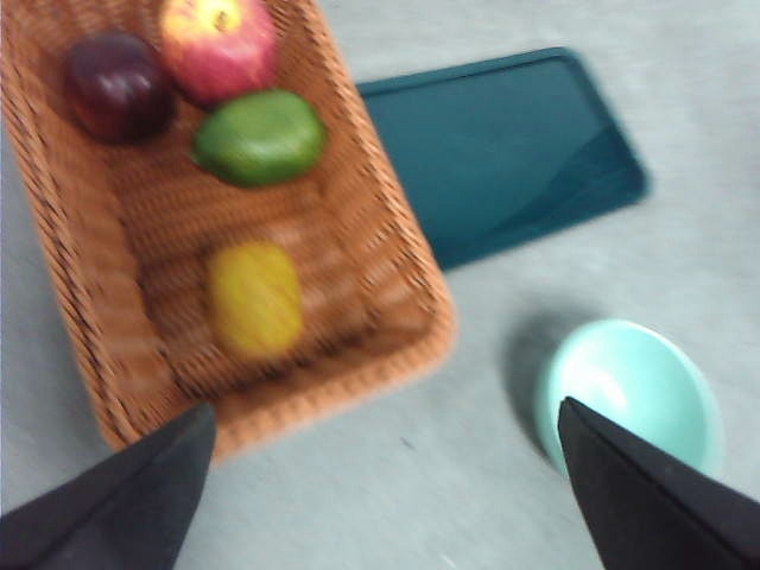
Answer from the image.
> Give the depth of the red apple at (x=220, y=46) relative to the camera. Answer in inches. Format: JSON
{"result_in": 12.6}
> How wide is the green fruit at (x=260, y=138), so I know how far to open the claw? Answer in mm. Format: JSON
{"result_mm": 55}
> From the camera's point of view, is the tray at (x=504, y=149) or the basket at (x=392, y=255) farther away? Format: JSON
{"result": "tray"}
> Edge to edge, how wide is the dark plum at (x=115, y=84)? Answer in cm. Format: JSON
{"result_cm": 5.6}
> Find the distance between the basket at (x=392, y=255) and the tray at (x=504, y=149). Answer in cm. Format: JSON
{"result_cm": 17.3}
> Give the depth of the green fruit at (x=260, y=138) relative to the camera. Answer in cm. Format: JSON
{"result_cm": 32.8}
